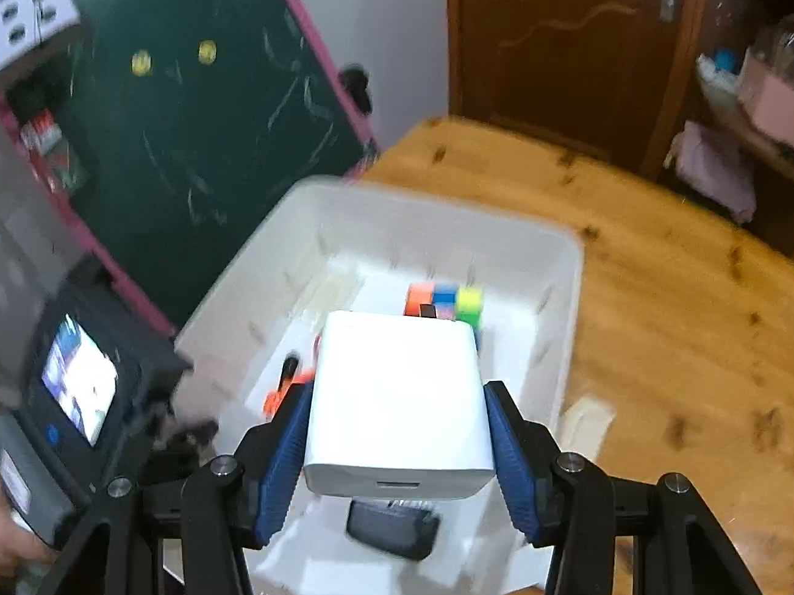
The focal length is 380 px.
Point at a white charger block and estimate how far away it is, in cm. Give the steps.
Position in the image: (397, 425)
Opposite edges: (312, 401), (487, 415)
Span in the image = sqrt((487 - 312)**2 + (415 - 401)**2) = 176 px
True span ~ 5.1 cm
Distance = focal length * true span / span in the image = 380 * 5.1 / 176 = 11.0 cm
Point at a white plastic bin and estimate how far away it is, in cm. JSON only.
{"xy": [339, 245], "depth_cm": 36.7}
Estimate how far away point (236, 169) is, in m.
0.51
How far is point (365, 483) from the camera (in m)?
0.10
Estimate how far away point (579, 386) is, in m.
0.28
